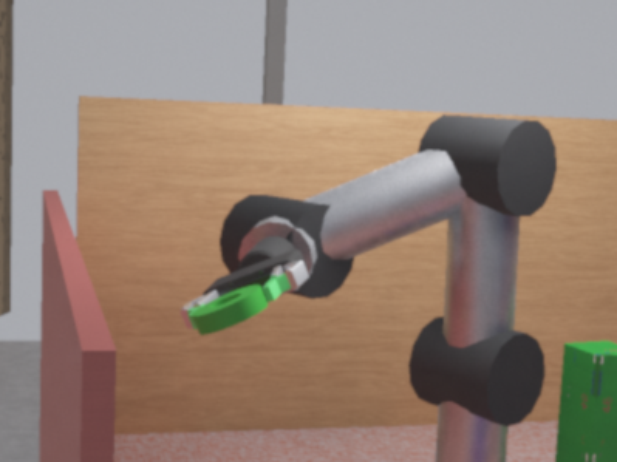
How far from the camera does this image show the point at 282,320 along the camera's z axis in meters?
1.751

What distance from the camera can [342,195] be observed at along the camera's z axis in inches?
52.86

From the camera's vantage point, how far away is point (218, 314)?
3.534 ft

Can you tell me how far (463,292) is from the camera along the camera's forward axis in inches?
52.66

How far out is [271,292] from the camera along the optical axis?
3.629 ft

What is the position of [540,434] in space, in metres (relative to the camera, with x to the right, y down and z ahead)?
(0.355, 0.313, 1.801)

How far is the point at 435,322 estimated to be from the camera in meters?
1.403

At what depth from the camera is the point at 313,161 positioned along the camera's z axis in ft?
5.679

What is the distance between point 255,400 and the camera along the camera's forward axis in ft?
5.767

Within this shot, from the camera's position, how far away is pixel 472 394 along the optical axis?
1325 mm
